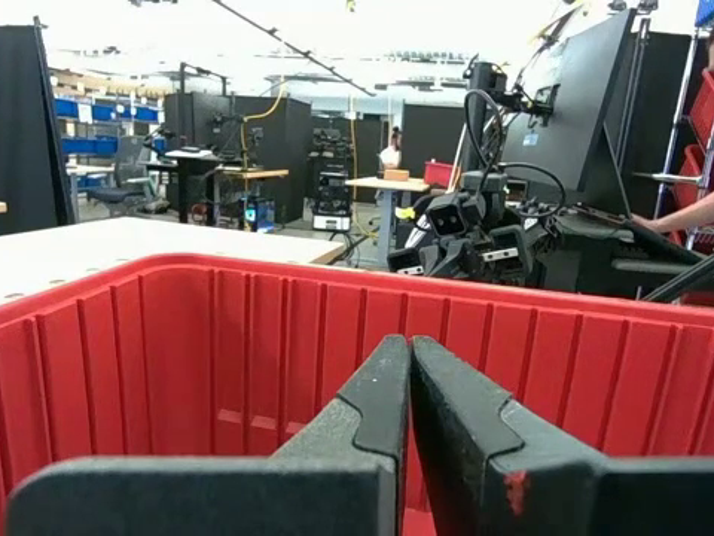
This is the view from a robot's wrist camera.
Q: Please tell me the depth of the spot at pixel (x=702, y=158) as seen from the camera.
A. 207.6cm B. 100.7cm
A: A.
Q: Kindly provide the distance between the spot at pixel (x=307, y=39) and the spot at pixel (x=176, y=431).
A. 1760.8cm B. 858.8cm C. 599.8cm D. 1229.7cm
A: C.
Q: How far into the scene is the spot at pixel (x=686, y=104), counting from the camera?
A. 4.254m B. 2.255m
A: B.
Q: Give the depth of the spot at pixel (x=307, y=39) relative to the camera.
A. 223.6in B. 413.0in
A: A.
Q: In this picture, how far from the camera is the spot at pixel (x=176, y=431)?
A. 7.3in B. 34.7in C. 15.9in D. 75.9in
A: C.
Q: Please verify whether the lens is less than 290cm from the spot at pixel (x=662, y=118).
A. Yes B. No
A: A.
